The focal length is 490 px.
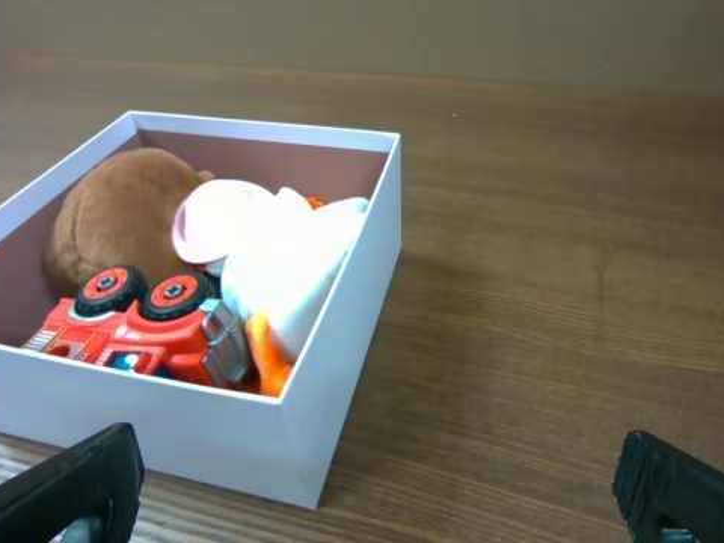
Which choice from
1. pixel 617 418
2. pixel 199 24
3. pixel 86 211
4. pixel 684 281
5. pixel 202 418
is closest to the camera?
pixel 202 418

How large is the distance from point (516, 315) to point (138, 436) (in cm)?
21.7

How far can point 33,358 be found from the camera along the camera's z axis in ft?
0.61

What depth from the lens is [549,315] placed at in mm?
302

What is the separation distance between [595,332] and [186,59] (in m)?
0.62

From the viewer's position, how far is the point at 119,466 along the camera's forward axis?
89 mm

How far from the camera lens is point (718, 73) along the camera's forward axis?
1.628 feet

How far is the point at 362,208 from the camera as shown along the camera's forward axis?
11.25 inches

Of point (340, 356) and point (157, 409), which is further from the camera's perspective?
point (340, 356)

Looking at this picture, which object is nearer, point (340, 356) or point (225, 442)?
point (225, 442)

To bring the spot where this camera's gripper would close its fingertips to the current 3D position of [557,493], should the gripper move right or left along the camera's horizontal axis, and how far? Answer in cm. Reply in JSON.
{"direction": "right", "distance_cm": 8.7}

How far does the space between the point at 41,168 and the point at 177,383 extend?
0.41m

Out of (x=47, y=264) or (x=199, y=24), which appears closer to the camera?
(x=47, y=264)

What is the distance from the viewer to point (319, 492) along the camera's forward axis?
0.748 feet

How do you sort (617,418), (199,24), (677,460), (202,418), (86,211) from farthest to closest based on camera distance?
1. (199,24)
2. (86,211)
3. (617,418)
4. (202,418)
5. (677,460)

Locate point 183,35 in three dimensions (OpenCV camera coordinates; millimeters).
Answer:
(-230, -306, 641)

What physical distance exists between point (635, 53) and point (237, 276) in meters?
0.50

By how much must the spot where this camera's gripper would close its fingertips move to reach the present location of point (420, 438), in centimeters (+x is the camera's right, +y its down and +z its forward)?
(2.5, 5.1, 15.4)

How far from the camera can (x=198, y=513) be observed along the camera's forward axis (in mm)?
229

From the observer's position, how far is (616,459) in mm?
233

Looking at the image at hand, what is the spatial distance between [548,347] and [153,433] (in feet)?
0.70

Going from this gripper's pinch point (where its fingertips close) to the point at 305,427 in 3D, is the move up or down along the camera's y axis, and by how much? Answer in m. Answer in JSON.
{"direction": "down", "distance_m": 0.026}

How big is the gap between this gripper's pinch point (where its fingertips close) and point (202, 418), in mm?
111

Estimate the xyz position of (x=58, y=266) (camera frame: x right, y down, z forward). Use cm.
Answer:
(-16.8, -0.3, 27.8)

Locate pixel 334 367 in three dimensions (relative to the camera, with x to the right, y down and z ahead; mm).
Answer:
(-12, 43, 220)

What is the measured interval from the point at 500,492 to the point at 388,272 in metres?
0.15

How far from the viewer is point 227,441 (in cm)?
19.3
